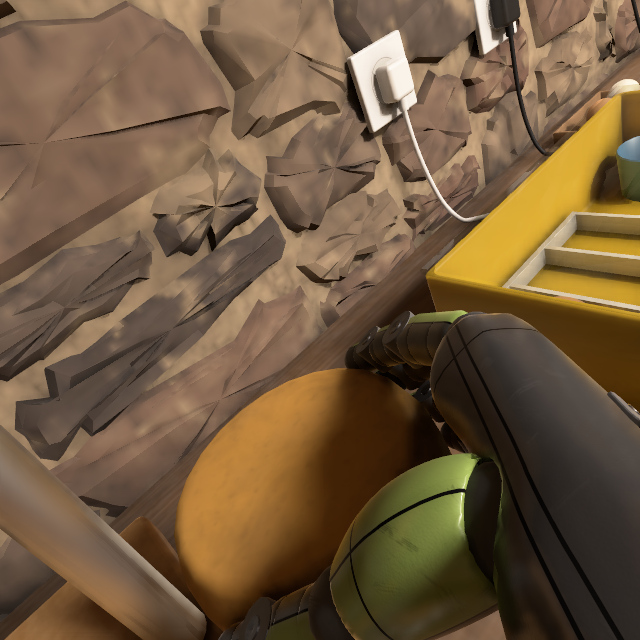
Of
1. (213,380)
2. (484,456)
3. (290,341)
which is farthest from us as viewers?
(290,341)

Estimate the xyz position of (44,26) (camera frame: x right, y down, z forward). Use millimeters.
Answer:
(-201, -214, 365)

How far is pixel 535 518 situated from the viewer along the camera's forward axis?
7.7cm

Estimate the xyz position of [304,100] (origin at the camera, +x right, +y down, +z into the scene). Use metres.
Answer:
(-0.016, -0.227, 0.517)

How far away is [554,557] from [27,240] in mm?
423

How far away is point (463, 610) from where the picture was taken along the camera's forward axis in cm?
9.2

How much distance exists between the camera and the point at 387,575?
96 millimetres

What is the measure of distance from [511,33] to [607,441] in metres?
0.738

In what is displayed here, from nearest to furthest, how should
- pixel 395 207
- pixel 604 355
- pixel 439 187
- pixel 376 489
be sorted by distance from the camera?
1. pixel 376 489
2. pixel 604 355
3. pixel 395 207
4. pixel 439 187

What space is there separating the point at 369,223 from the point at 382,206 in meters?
0.030

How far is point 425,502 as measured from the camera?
9.4 cm

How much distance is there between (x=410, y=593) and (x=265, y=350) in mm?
468

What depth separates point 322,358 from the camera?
563 mm

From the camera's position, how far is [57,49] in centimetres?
37.0

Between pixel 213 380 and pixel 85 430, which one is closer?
pixel 85 430

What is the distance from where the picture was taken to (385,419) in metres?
0.178

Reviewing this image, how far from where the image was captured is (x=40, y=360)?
1.395 ft

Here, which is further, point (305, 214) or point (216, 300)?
point (305, 214)

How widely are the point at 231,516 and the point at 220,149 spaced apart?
39.5 cm

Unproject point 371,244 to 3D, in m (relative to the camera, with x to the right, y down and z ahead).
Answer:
(0.064, -0.093, 0.618)

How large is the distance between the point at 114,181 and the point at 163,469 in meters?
0.285

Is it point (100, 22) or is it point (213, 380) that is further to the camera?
point (213, 380)

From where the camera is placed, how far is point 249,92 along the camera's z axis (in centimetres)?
47.7
